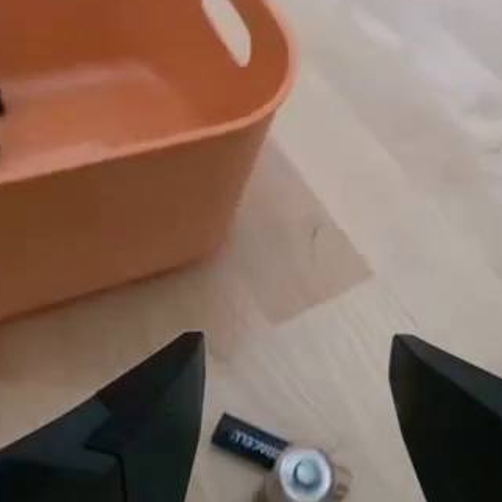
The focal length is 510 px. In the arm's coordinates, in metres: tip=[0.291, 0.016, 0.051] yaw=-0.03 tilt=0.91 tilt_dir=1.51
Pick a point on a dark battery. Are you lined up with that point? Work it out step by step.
Dark battery: at (254, 441)
Where the gripper would land if lowered straight down: (276, 421)
Gap right in the image: about -0.007 m
Gap up in the image: about -0.007 m
Image right, in the arm's axes = (cos(yaw), sin(yaw)) = (cos(-0.03), sin(-0.03)) = (1.000, -0.030)
Image up, in the arm's axes = (-sin(yaw), cos(yaw)) = (0.030, 1.000)
Move = gap right * image right + gap up * image up = -0.007 * (1.000, -0.030) + (-0.007) * (0.030, 1.000) = (-0.007, -0.007) m
Target = tip + move = (0.291, 0.016) + (-0.007, -0.007) = (0.284, 0.009) m
Length of the move = sqrt((-0.007)^2 + (-0.007)^2) = 0.010 m
Lined up (within 0.02 m)? 0.010 < 0.02, so yes
